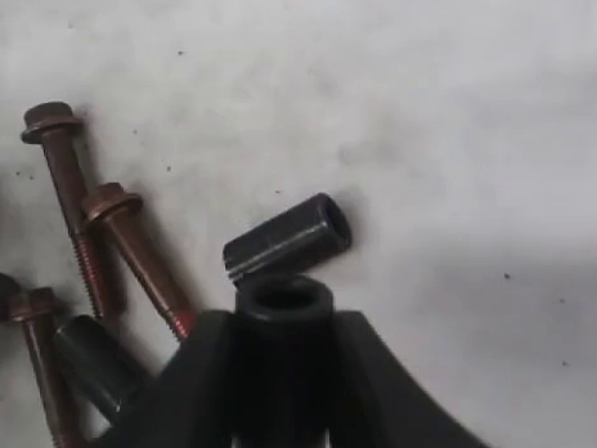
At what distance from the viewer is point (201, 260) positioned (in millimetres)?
200

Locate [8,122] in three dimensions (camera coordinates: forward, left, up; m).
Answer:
(0.230, 0.107, 0.037)

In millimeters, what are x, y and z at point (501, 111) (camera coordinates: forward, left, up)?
(167, -54, 30)

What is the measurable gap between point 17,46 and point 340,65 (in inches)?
4.99

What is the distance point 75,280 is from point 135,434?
152 mm

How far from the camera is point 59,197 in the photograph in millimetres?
209

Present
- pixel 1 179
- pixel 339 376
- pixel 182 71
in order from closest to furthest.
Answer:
pixel 339 376 < pixel 182 71 < pixel 1 179

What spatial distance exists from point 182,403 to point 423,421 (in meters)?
0.031

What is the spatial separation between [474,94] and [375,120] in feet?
0.091

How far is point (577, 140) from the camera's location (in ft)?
0.526

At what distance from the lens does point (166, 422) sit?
0.080 m

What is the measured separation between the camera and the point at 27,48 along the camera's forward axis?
0.227 m

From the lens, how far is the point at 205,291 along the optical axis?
0.199 metres

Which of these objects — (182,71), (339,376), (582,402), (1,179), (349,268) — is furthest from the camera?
(1,179)

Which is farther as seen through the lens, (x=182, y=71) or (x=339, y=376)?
(x=182, y=71)

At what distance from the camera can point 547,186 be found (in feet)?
0.534

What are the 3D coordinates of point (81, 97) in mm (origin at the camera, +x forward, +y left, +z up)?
(218, 76, 45)

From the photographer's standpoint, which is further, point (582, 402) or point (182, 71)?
point (182, 71)

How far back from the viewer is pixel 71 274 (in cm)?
21.9

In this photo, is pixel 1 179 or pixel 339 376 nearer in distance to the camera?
pixel 339 376

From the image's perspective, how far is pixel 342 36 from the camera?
0.183m

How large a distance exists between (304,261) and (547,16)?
0.091 m

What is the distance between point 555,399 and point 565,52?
0.287 feet
